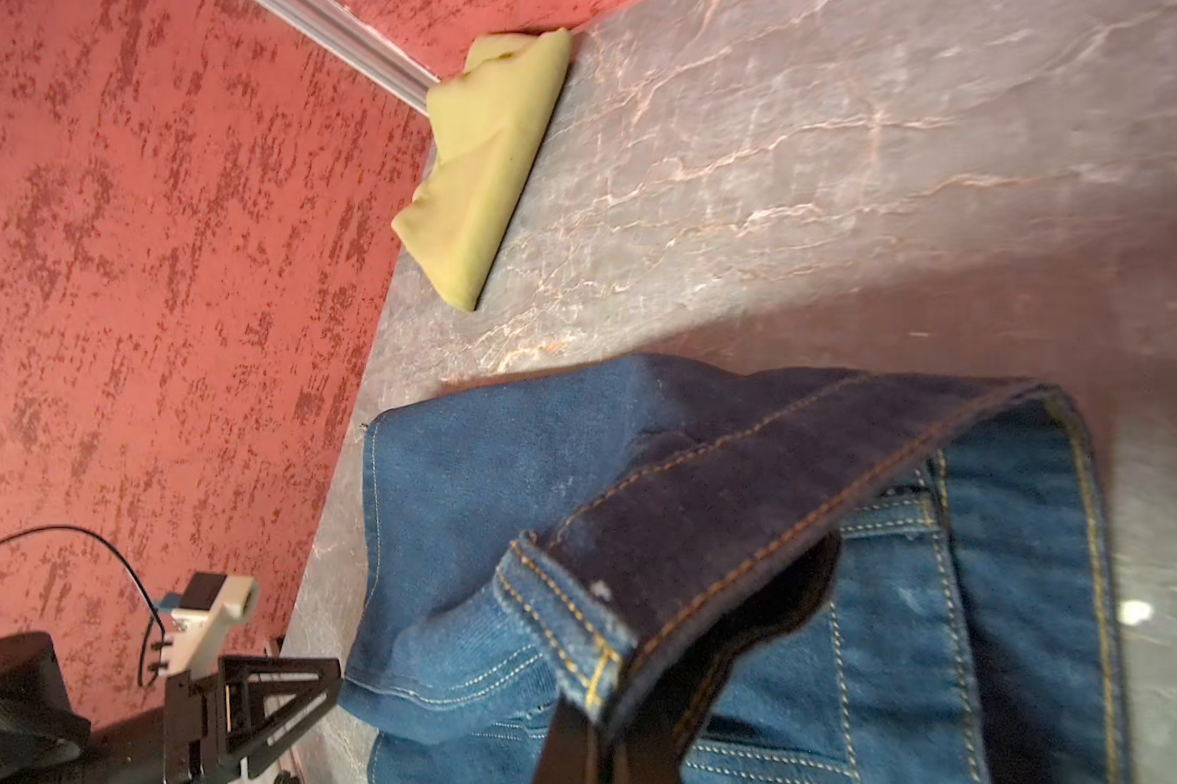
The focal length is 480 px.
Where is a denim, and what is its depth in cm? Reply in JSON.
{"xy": [960, 686], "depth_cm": 14.4}
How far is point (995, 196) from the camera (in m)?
0.179
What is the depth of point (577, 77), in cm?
39.9
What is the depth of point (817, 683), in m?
0.168
